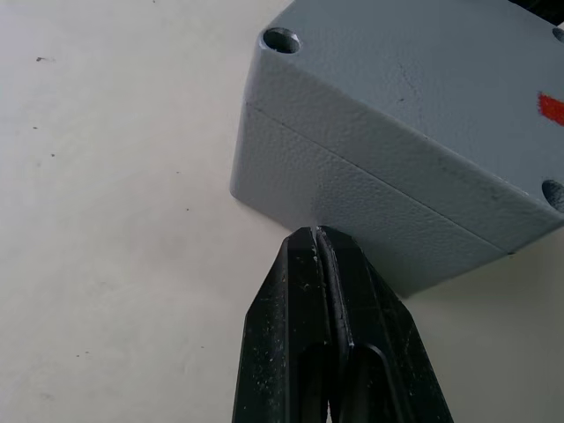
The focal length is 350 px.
In camera coordinates, the wall located at (353, 185) has a depth of 8 centimeters.
Measured in 3D, the distance from the point at (319, 43) to the wall located at (353, 185) is 3 centimeters.
From where the picture was taken, the point at (144, 371) is about 9 centimeters away.
